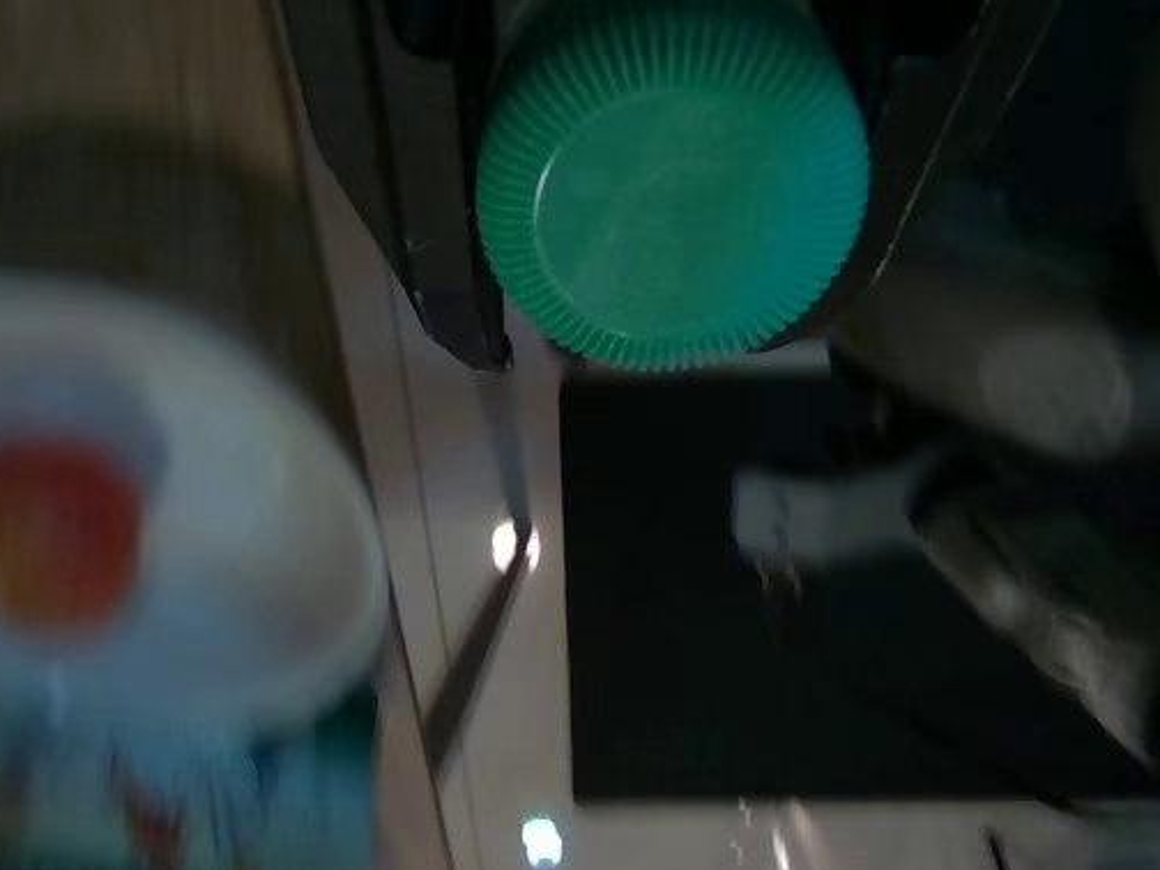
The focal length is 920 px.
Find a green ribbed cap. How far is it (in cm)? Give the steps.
Pixel: (670, 194)
Endpoints: (491, 114), (860, 212)
Size in the image = √((860 − 491)² + (212 − 114)²) = 382 px
True size ≈ 2.8 cm
Distance from the camera = focal length × true size / size in the image = 920 × 2.8 / 382 = 6.7 cm
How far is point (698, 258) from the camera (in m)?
0.07
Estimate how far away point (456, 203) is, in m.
0.07
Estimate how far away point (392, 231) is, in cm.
7.7
